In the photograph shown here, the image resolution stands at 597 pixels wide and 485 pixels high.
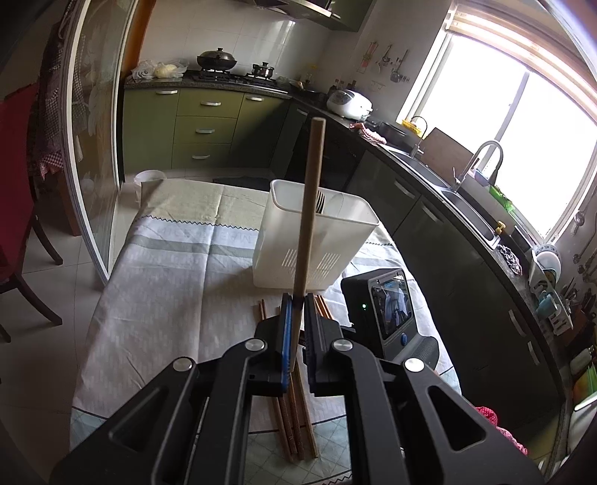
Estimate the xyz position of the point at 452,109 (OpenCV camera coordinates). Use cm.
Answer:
(112.2, -97.2, 115.8)

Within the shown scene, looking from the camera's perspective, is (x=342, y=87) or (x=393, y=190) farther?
(x=342, y=87)

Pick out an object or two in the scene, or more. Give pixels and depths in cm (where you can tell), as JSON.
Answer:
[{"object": "sink", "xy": [463, 205], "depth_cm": 104.5}, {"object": "wooden chopstick", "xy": [309, 209], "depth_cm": 10.5}, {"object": "table", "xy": [168, 284], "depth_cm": 30.0}, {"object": "white slotted utensil holder", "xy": [313, 246]}]

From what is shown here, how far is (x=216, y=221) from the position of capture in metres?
0.427

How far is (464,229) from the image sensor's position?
0.749 metres

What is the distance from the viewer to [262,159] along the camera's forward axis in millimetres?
1934

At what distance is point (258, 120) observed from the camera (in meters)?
1.610

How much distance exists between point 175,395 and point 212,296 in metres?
0.278

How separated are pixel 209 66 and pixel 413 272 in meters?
1.934

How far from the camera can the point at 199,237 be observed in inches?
15.04

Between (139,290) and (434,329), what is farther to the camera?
(434,329)

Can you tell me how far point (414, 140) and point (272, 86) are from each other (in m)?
1.210

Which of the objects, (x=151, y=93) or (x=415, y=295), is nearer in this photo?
(x=415, y=295)

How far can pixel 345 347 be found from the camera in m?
0.076

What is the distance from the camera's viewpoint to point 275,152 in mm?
1907

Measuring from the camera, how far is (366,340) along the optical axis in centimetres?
17.7

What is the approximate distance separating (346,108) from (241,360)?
1678mm

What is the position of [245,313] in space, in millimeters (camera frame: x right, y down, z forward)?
(-73, 99, 314)
